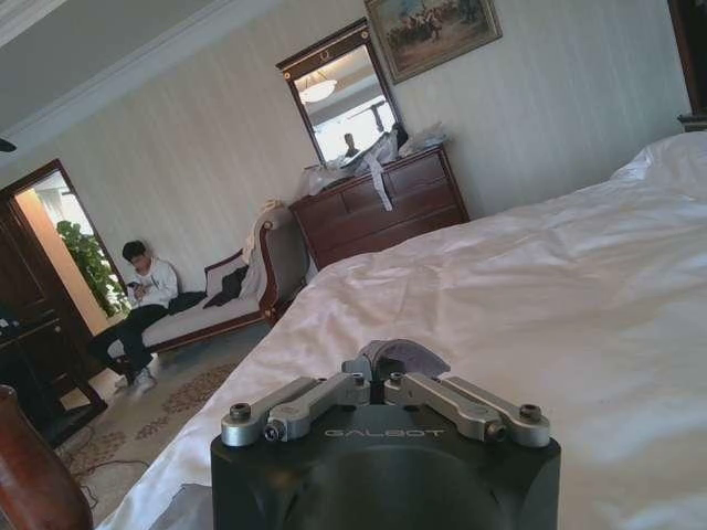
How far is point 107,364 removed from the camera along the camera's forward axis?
3.687 m

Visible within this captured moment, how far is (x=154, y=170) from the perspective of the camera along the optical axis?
12.812 feet

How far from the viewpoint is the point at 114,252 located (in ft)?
14.015

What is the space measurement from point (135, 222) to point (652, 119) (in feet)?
14.222

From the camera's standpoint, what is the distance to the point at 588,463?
1.295 ft

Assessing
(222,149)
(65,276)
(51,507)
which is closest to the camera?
(51,507)

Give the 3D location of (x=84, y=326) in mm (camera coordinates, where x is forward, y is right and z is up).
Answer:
(4779, -2949, -651)

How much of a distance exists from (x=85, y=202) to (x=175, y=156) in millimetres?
1143

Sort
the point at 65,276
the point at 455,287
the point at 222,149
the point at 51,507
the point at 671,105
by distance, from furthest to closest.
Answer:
the point at 65,276, the point at 222,149, the point at 671,105, the point at 455,287, the point at 51,507

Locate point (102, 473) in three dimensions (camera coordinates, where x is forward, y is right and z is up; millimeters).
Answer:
(2277, -1314, -1095)

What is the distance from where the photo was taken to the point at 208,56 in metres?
3.485

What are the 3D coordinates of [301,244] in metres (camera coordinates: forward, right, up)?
(3.583, -0.395, 0.194)

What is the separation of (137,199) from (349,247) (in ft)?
7.277

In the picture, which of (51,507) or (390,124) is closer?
(51,507)

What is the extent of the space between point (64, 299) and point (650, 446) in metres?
5.428

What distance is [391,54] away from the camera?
3173 millimetres

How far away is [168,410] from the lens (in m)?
2.790

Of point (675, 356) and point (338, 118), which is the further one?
point (338, 118)

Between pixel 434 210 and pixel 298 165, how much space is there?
1.269 meters

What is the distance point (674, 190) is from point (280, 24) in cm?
312.5

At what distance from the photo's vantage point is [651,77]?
113.27 inches

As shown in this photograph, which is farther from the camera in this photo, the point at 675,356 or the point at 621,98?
the point at 621,98

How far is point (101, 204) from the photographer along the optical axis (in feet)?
13.596
